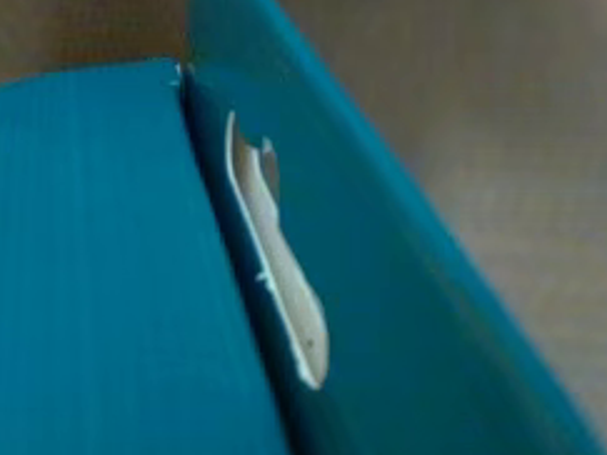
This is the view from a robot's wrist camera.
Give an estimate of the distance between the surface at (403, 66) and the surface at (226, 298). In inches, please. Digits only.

1.7

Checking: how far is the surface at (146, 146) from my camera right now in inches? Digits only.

3.2

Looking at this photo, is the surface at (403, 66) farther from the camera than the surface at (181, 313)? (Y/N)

Y

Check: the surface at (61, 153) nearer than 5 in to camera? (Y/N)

Y

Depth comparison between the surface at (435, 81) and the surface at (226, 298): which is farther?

surface at (435, 81)

